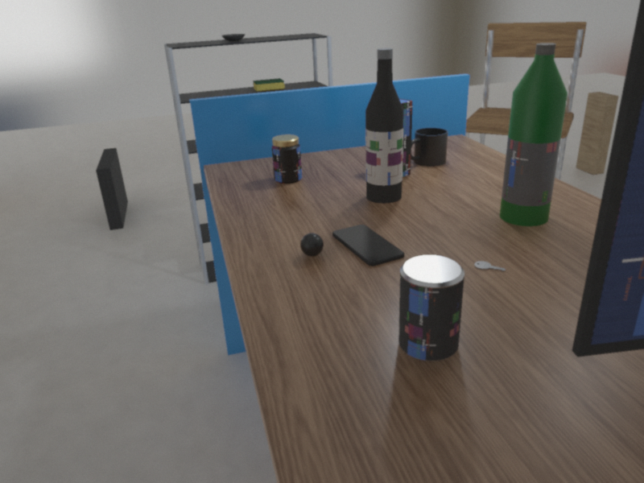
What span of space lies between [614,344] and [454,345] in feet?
0.783

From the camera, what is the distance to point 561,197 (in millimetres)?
1091

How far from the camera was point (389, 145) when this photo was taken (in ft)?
3.452

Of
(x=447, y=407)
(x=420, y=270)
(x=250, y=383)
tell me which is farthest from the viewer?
(x=250, y=383)

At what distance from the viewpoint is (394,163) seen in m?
1.071

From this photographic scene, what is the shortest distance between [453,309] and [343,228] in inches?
16.62

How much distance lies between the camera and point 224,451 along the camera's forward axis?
4.349 feet

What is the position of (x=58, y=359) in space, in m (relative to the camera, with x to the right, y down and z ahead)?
(-0.844, 0.377, 1.696)

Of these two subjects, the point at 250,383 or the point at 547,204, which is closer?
the point at 547,204

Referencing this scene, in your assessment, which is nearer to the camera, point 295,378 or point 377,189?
point 295,378

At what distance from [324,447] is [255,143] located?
1.028 m

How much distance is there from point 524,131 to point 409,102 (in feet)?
1.111

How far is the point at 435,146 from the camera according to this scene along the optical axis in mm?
1291

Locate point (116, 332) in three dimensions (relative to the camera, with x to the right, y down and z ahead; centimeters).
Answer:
(-70.5, 31.3, 181.6)

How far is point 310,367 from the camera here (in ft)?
2.091

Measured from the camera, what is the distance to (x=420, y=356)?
632 mm

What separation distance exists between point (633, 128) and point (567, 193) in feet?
2.750

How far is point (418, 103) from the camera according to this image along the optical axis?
149.9 cm

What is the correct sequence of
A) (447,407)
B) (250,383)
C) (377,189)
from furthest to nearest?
(250,383)
(377,189)
(447,407)

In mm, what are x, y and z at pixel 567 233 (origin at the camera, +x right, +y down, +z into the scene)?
(436, -15, 939)

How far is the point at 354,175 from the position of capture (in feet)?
4.184

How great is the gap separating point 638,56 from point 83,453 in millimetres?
1446
